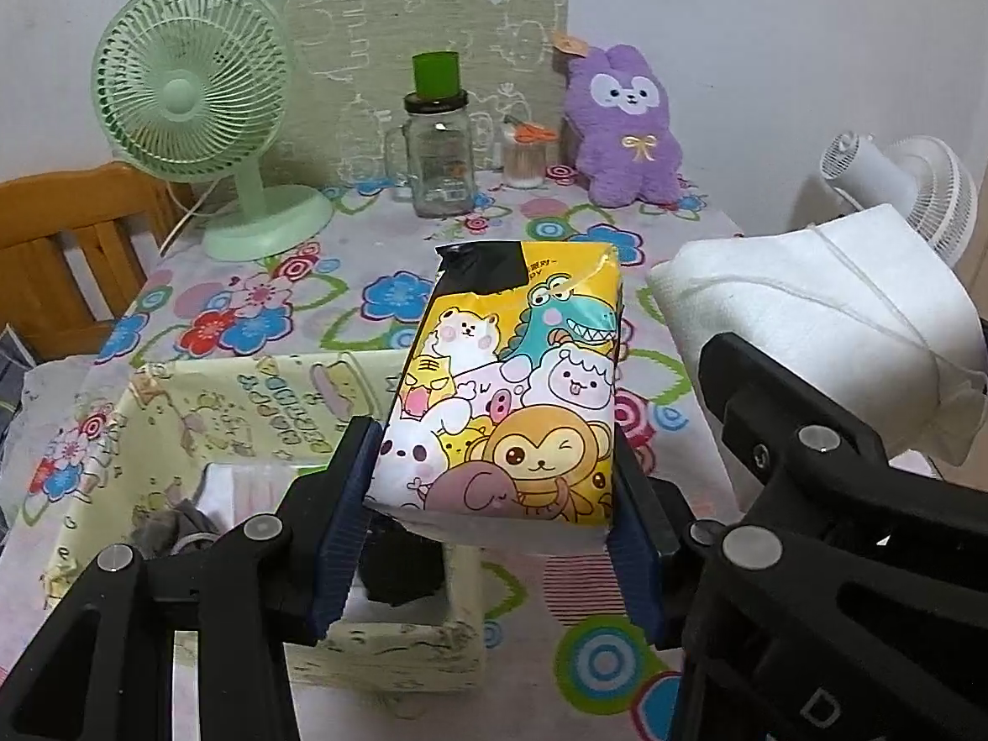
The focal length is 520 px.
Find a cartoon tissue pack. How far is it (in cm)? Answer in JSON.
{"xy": [501, 423], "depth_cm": 10.2}
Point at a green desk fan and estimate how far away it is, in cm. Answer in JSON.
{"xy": [192, 67], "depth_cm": 38.2}
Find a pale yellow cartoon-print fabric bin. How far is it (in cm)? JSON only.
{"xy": [183, 416], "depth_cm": 27.9}
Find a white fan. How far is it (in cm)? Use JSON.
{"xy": [917, 173], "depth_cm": 58.2}
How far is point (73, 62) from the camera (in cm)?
51.9
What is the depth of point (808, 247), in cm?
11.7
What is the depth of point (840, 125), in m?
0.72
